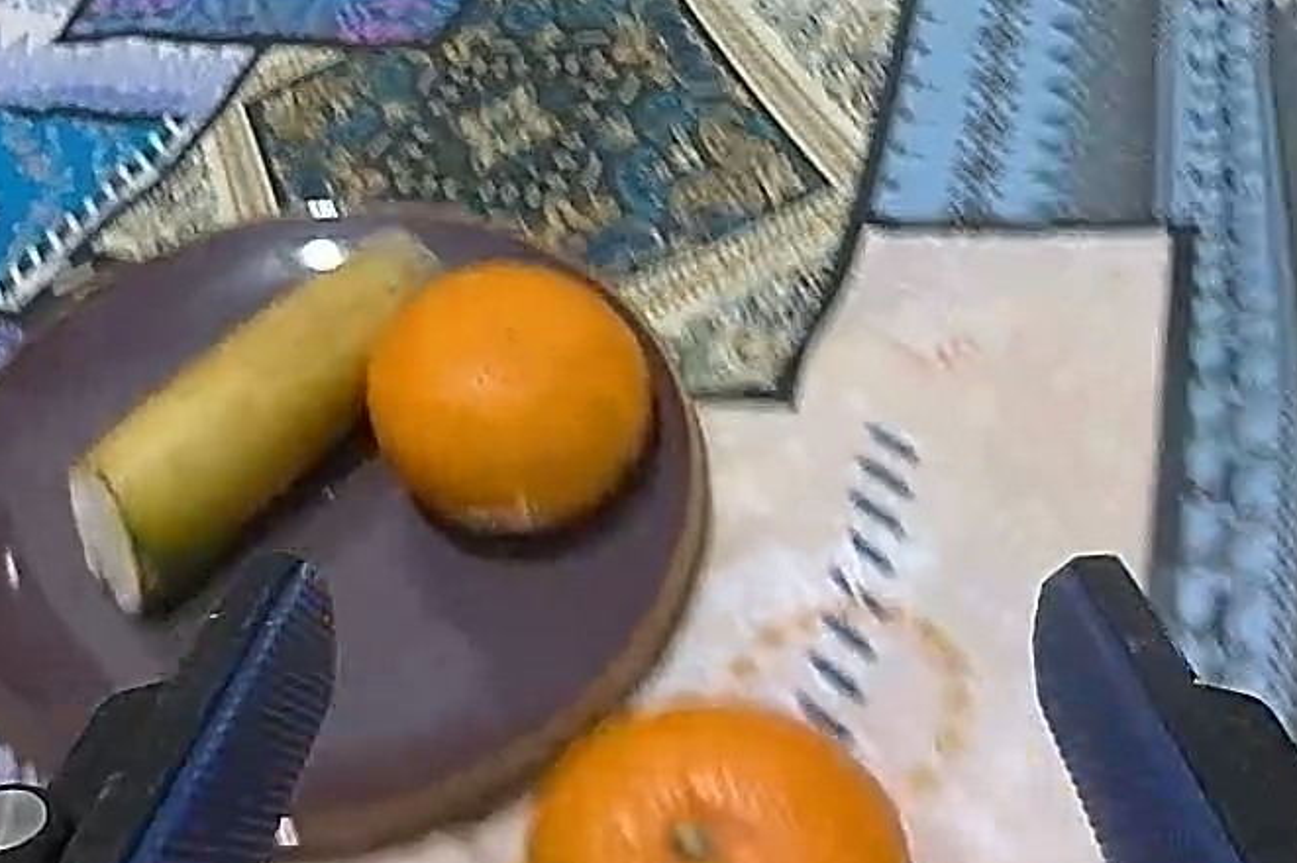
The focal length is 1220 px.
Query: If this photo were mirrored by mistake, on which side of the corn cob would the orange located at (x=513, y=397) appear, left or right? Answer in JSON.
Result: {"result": "left"}
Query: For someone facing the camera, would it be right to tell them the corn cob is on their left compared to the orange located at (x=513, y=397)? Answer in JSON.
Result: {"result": "no"}
